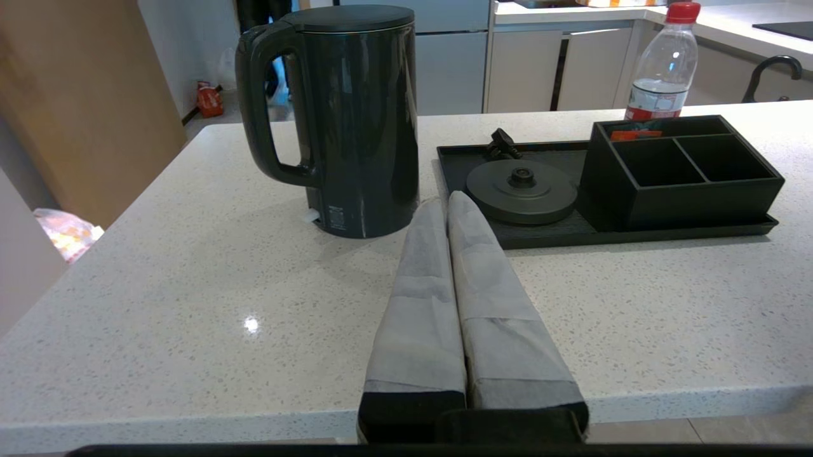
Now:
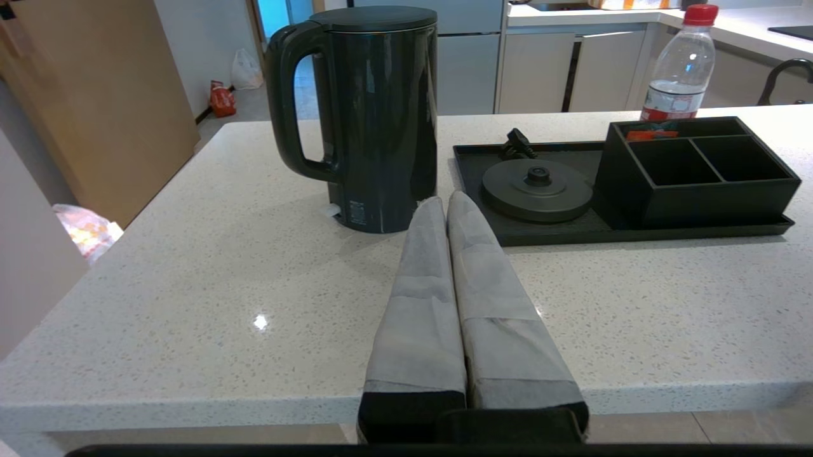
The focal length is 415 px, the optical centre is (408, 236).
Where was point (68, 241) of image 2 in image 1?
[50, 246]
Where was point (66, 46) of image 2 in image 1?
[44, 46]
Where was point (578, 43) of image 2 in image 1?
[565, 40]
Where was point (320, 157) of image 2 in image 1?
[296, 161]
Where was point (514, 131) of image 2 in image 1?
[498, 131]
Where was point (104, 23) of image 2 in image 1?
[84, 23]
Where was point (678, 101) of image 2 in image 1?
[662, 100]
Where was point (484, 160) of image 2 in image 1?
[468, 161]
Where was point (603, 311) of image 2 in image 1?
[587, 316]
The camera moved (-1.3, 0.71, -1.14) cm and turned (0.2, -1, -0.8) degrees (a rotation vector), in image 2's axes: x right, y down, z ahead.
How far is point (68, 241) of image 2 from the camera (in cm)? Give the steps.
Same point in image 1: (50, 246)
Lens distortion: small
Corrected for the turn = (50, 246) rotated by (-0.2, 1, 0.8) degrees = (62, 242)
Parallax in x = 62 - 68 = -6 px, too small to triangulate
Estimated depth ≈ 154.9 cm
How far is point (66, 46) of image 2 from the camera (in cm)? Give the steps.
Same point in image 1: (44, 46)
Lens distortion: small
Corrected for the turn = (44, 46) rotated by (-0.2, 1, 0.8) degrees = (60, 46)
Parallax in x = 60 - 66 = -6 px, too small to triangulate
Estimated depth ≈ 170.4 cm
